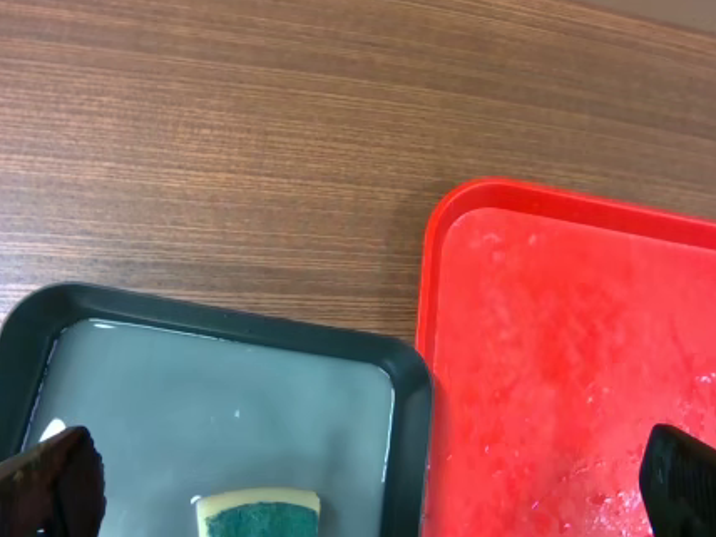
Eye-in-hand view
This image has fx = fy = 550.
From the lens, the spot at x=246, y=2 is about 34.3 centimetres away.
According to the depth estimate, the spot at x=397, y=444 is 27.5 centimetres from the camera.
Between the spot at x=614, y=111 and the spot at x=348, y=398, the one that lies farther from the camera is the spot at x=614, y=111.
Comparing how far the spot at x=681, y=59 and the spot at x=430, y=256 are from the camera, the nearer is the spot at x=430, y=256.
